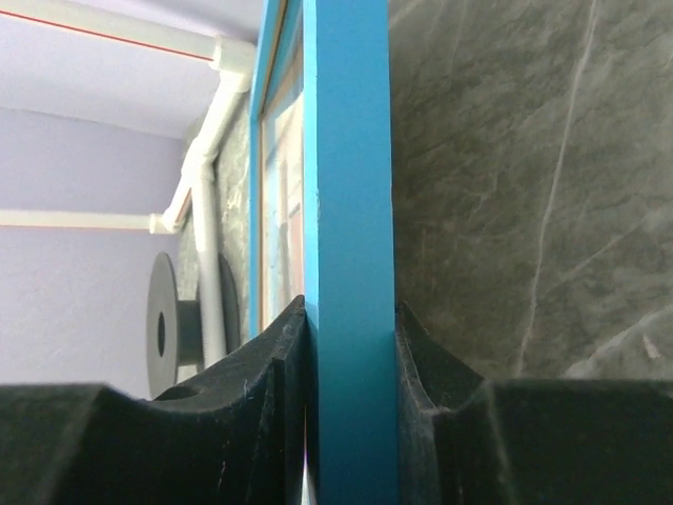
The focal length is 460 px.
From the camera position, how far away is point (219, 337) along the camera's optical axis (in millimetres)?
531

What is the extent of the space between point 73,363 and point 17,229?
0.223 metres

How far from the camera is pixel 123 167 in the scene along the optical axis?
798 mm

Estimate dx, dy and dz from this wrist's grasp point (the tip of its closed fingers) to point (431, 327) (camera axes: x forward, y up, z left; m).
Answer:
(0.093, -0.022, -0.045)

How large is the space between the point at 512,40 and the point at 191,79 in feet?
1.588

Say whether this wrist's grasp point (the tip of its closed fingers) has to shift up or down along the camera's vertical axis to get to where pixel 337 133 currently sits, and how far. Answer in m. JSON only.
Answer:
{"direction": "up", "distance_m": 0.048}

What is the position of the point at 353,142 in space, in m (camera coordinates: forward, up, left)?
(0.117, 0.028, -0.005)

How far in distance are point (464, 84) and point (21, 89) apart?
656 mm

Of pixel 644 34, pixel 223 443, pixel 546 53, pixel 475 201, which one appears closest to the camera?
pixel 223 443

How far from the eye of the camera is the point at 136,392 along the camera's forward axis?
31.38 inches

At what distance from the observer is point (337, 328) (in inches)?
4.36

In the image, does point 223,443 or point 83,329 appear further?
point 83,329

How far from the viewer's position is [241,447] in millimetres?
63

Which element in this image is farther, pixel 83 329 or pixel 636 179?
pixel 83 329

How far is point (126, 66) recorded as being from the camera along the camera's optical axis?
1.827ft

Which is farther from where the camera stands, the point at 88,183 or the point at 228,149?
the point at 88,183

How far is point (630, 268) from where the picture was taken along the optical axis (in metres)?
0.153

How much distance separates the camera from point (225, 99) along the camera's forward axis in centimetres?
50.8

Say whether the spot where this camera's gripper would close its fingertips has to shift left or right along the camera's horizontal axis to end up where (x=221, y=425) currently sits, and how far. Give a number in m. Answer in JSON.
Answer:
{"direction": "left", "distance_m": 0.020}

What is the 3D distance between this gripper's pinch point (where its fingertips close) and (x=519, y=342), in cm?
8.8

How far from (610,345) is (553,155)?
0.078 metres

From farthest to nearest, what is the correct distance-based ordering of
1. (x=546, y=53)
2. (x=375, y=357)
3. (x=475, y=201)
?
(x=475, y=201)
(x=546, y=53)
(x=375, y=357)

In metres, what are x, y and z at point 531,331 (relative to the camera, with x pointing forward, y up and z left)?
(0.188, -0.034, -0.083)

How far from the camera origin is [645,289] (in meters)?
0.149

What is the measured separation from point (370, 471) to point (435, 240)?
15.3cm

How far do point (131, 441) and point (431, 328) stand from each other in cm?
21.3

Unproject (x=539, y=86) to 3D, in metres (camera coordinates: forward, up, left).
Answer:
(0.188, 0.071, -0.087)
